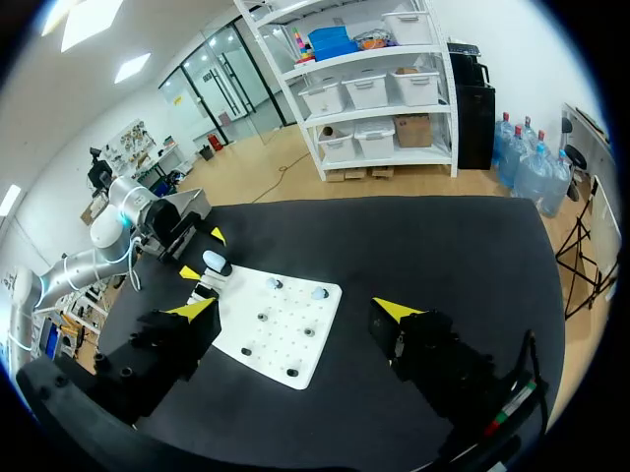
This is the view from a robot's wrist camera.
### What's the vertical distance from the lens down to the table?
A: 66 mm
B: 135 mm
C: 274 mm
C

